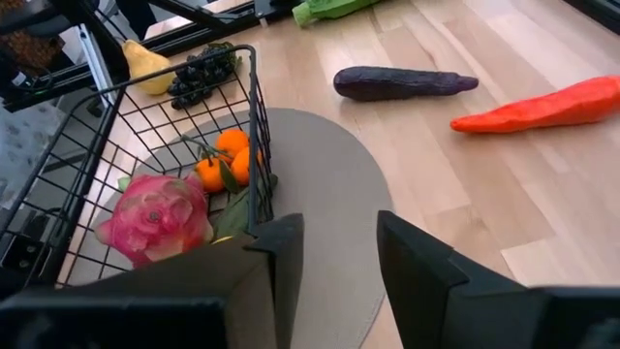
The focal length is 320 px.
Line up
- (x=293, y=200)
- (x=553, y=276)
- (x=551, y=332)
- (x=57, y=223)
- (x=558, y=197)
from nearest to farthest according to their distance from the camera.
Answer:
(x=551, y=332) → (x=553, y=276) → (x=558, y=197) → (x=293, y=200) → (x=57, y=223)

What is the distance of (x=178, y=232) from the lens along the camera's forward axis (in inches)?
10.35

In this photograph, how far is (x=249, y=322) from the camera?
0.045m

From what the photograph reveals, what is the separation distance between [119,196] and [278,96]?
0.858 feet

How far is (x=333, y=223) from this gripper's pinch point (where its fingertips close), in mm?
211

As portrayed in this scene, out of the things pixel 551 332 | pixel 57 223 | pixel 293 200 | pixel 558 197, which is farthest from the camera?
pixel 57 223

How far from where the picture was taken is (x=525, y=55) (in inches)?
15.05

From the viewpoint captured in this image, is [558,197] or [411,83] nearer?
[558,197]

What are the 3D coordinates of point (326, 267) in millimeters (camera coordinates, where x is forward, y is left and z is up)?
(292, -16, -86)

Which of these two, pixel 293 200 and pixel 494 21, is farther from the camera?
pixel 494 21

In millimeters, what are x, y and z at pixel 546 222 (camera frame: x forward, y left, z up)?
(263, -200, -40)

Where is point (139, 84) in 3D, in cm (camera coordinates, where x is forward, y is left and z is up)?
(54.7, 29.9, 15.7)

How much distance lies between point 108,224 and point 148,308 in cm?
29.4

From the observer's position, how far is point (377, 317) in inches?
10.04

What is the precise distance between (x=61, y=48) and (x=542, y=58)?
2945 mm

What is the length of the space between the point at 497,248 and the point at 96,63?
2.285 ft

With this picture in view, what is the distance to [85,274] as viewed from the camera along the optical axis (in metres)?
0.360

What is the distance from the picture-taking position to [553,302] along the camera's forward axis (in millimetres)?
38

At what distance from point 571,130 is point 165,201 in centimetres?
38.8

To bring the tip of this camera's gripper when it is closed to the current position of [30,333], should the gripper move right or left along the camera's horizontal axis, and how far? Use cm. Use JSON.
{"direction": "left", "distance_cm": 4.3}

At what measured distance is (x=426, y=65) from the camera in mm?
420

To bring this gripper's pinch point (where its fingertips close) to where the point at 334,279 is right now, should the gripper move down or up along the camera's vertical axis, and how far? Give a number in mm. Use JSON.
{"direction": "down", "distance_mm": 76}

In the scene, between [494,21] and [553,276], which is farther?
[494,21]

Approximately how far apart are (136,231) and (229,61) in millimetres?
350

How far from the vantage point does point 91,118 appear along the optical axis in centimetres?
57.3

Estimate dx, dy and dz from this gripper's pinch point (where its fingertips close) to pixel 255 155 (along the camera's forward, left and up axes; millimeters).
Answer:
(133, 53, 33)

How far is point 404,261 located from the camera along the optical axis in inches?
3.16
